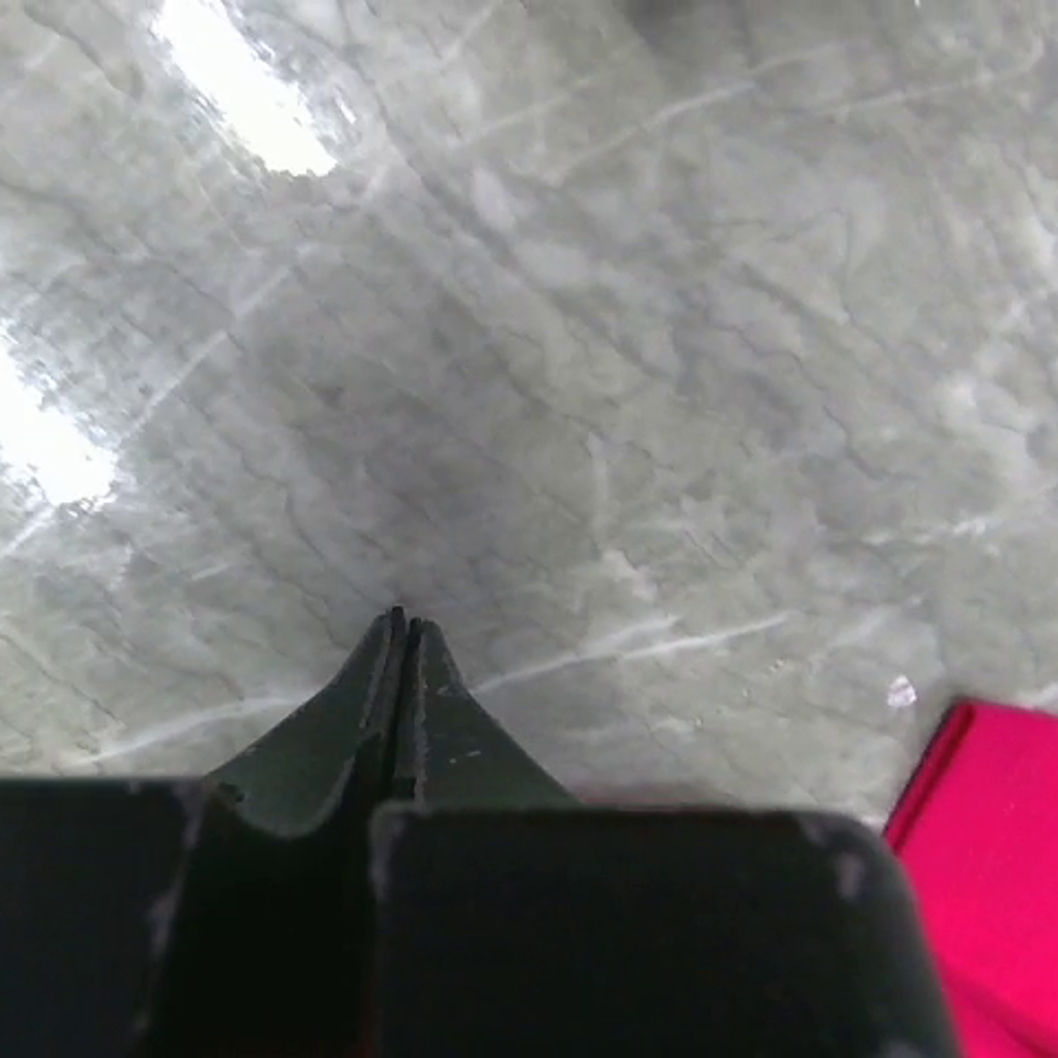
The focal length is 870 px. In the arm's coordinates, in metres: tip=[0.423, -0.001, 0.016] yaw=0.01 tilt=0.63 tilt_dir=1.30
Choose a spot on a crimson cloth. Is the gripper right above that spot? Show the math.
Crimson cloth: at (1017, 832)
Where the gripper would land: (407, 629)
Offset right in the picture ≈ 0.135 m
Offset up in the picture ≈ -0.056 m
Picture right, in the arm's axes = (cos(yaw), sin(yaw)) = (cos(0.01), sin(0.01)) = (1.000, 0.010)
Picture up, in the arm's axes = (-sin(yaw), cos(yaw)) = (-0.010, 1.000)
Move = offset right × picture right + offset up × picture up = 0.135 × (1.000, 0.010) + (-0.056) × (-0.010, 1.000) = (0.136, -0.055) m
Goal = tip + move = (0.423, -0.001) + (0.136, -0.055) = (0.559, -0.056) m
Length of the move = √(0.136² + (-0.055)²) = 0.147 m
Lined up (within 0.02 m)? 0.147 ≥ 0.02, so no
